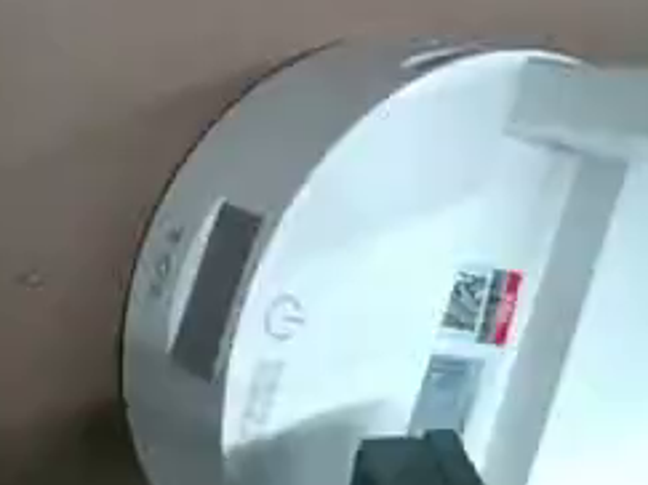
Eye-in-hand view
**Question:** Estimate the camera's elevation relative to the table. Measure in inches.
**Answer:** 6.6 inches

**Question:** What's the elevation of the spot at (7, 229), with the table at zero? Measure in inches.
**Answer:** 0.0 inches

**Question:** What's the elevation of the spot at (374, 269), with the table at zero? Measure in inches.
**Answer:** 1.4 inches

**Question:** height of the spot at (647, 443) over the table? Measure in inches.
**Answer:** 1.4 inches

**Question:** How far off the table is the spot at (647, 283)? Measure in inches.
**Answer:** 1.4 inches

